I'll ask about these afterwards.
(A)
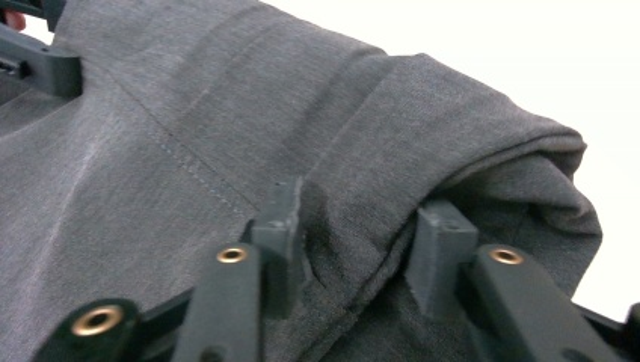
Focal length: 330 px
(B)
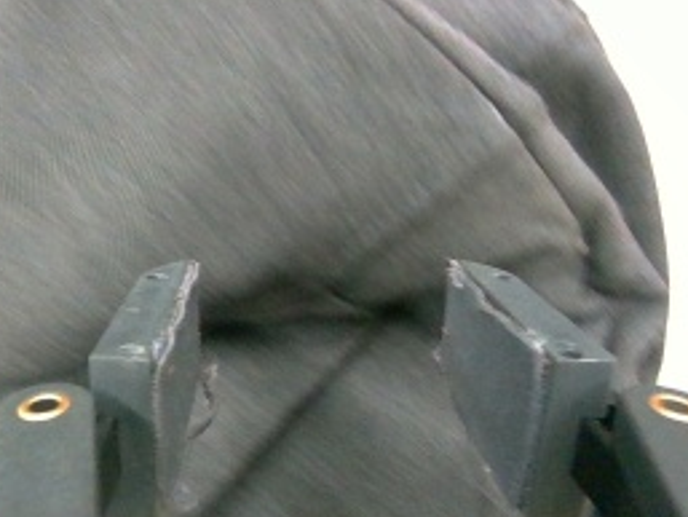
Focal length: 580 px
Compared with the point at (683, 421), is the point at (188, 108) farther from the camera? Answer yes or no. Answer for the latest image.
Yes.
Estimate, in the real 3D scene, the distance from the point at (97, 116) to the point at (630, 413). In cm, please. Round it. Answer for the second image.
Approximately 13 centimetres.
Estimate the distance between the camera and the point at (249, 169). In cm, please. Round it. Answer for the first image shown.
Approximately 11 centimetres.
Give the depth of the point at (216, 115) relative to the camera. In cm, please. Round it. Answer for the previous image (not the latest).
Approximately 13 centimetres.
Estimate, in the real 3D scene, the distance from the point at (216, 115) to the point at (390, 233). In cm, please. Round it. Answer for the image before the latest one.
Approximately 8 centimetres.
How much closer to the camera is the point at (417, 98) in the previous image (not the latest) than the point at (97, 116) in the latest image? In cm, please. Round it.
5 centimetres.
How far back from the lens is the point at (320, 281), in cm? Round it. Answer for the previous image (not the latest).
Approximately 9 centimetres.
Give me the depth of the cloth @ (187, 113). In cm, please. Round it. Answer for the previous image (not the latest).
Approximately 13 centimetres.
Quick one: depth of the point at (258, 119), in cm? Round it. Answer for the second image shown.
Approximately 14 centimetres.
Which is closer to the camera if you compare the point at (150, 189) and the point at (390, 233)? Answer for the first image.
The point at (390, 233).
